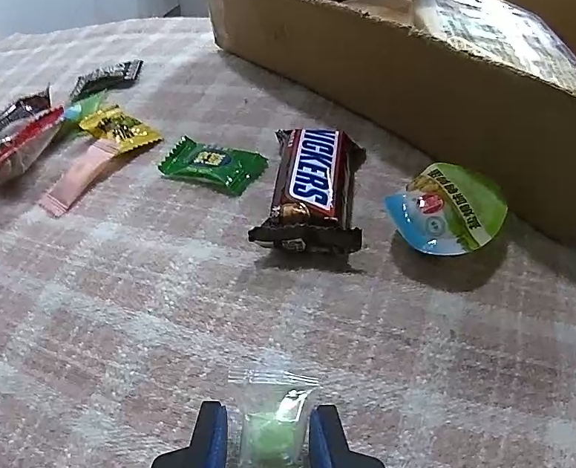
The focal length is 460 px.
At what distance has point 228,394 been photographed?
5.17 inches

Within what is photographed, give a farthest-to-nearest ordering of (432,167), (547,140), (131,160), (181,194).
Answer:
(131,160) > (181,194) > (432,167) > (547,140)

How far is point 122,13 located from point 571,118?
27.27 inches

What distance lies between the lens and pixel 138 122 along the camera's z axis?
0.235 metres

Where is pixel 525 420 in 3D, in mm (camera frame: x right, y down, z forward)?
(73, 53, 116)

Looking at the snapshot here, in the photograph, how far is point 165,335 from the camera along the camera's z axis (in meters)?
0.148

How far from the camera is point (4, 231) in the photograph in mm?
195

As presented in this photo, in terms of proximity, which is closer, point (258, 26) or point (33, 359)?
point (33, 359)

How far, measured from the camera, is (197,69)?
28.0 cm

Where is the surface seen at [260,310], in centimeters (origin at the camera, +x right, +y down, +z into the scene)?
(-0.9, 2.6, 15.1)

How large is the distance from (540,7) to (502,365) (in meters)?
0.246

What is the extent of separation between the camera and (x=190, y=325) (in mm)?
150

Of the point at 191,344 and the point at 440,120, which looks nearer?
the point at 191,344

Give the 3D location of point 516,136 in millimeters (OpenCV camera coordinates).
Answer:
(82, -37, 148)

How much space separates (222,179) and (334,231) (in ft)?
0.206

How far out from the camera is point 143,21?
0.359 meters

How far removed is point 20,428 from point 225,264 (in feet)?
0.314

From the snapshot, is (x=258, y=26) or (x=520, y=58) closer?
(x=520, y=58)

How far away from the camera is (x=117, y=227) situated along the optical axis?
189 millimetres

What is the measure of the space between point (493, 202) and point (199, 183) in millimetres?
124

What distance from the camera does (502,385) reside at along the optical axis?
125 millimetres

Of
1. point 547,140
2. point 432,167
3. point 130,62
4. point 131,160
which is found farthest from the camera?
point 130,62
